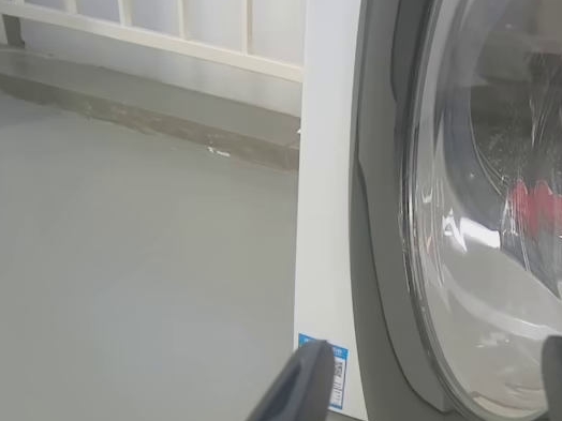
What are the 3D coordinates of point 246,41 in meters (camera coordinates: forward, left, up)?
(1.233, 0.067, 0.363)

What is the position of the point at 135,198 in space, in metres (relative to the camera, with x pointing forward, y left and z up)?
(1.219, 0.289, 0.021)

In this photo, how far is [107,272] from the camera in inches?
39.38

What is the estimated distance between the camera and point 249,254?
41.23 inches

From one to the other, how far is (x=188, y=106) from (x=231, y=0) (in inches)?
10.57

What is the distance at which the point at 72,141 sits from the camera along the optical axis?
4.741 ft

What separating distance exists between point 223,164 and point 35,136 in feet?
1.48

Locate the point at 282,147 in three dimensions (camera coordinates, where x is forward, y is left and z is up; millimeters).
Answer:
(1220, -7, 138)

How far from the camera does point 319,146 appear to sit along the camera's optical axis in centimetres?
53.6

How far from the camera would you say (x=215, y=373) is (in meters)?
0.79

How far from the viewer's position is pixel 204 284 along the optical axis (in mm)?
969

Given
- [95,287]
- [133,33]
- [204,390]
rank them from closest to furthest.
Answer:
[204,390] → [95,287] → [133,33]

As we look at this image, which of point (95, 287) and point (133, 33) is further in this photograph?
point (133, 33)

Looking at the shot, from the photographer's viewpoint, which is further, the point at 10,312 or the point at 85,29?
the point at 85,29

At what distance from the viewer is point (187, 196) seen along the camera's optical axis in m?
1.23

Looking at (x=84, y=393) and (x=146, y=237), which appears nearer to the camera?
(x=84, y=393)

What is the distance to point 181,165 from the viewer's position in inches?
53.41

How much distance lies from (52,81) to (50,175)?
10.78 inches

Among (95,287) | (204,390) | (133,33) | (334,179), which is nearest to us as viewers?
(334,179)

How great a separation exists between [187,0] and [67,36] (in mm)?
397

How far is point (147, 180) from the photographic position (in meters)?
1.30

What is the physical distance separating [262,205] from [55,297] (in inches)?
17.09

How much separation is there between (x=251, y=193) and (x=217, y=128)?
16.5 centimetres
